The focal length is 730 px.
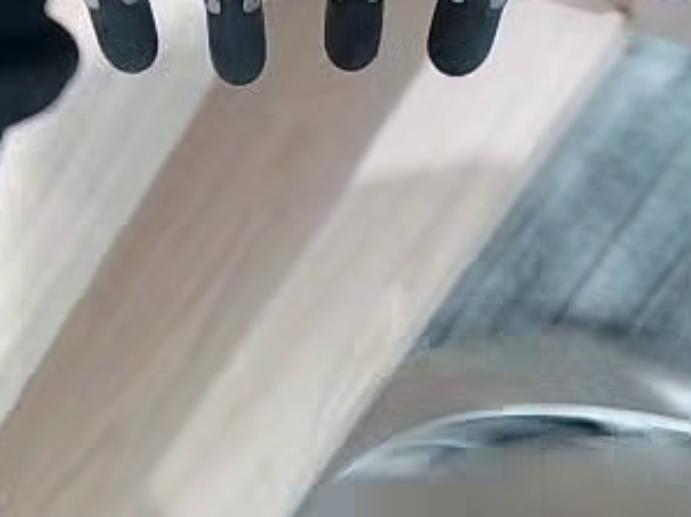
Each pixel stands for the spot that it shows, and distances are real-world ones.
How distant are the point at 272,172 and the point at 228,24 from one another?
1.327 feet

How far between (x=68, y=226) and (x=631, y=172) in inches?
18.39

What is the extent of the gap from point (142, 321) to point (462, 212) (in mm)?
259

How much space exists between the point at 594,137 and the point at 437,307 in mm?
169

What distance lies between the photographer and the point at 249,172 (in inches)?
22.00

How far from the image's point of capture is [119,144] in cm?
20.9

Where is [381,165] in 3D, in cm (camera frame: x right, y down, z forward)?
(2.5, -6.9, 55.0)

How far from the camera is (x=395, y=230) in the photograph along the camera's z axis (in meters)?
0.549

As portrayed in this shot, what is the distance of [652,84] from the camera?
1.877 feet

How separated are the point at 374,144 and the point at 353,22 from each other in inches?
14.99

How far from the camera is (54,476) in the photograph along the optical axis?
0.587 meters

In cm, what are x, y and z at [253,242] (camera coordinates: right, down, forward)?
(-7.0, -1.3, 55.9)

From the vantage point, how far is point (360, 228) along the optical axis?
0.552m

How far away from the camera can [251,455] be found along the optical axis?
56.0cm

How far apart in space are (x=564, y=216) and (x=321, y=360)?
0.210m

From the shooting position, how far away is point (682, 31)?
0.527 metres

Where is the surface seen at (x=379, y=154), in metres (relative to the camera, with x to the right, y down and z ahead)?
(0.024, -0.077, 0.549)

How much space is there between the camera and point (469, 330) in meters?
0.595
